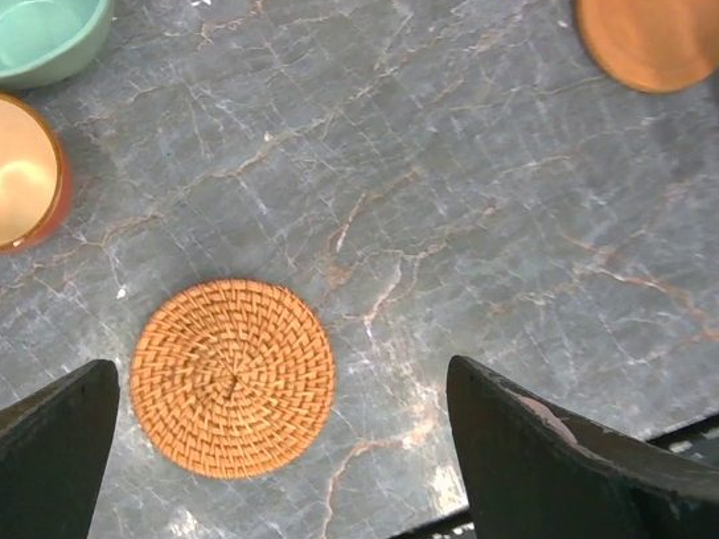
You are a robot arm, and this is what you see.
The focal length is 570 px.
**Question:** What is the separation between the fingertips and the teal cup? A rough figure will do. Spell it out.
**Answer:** Twenty-three centimetres.

